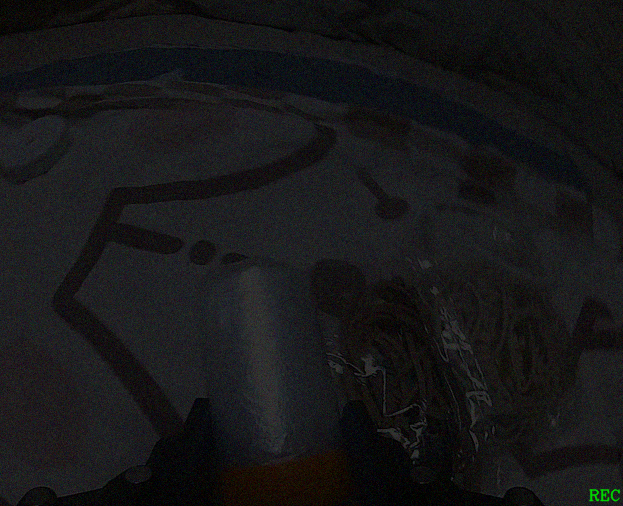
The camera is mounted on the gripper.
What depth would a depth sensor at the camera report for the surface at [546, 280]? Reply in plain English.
The z-distance from the camera to the surface at [546, 280] is 161 mm.

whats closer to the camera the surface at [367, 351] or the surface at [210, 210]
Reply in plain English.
In this photo, of the surface at [367, 351] and the surface at [210, 210], the one closer to the camera is the surface at [367, 351].

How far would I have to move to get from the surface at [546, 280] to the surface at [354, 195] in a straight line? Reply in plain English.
The distance from the surface at [546, 280] to the surface at [354, 195] is 116 mm.

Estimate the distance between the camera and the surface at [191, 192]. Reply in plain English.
The surface at [191, 192] appears at a camera distance of 151 mm.

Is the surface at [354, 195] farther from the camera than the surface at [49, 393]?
Yes

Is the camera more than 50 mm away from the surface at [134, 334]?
Yes

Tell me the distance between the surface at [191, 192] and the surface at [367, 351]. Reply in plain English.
The distance from the surface at [191, 192] to the surface at [367, 351] is 102 mm.

